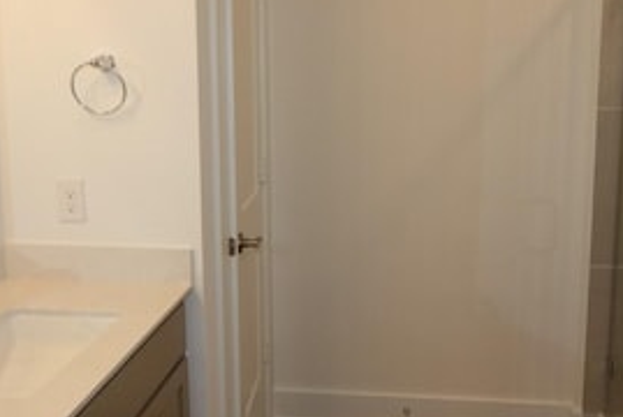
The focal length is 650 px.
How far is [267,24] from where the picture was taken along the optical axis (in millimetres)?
2607

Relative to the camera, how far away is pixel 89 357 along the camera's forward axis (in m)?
1.43

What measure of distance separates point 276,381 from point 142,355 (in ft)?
4.75

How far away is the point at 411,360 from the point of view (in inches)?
112

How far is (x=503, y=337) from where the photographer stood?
9.08 feet

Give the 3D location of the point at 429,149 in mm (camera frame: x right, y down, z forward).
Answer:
(492, -252, 2659)

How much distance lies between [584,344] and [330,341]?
1045mm

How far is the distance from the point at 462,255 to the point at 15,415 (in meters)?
1.92

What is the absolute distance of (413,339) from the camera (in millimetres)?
2824

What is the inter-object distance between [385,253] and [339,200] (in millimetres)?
299

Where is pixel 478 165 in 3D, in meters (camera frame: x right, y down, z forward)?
(0.69, -0.18, 2.65)

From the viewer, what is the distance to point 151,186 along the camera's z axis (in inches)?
72.7

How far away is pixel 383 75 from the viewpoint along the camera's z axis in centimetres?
262

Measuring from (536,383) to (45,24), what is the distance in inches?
91.8

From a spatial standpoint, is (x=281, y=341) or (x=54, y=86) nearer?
(x=54, y=86)

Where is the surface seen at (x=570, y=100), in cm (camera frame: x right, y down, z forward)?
(105, -44, 256)

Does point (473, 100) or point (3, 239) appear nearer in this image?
point (3, 239)

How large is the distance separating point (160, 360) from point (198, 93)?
2.32 ft

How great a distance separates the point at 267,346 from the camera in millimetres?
2784

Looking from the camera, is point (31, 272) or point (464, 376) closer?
point (31, 272)

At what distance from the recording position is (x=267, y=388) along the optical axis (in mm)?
2844
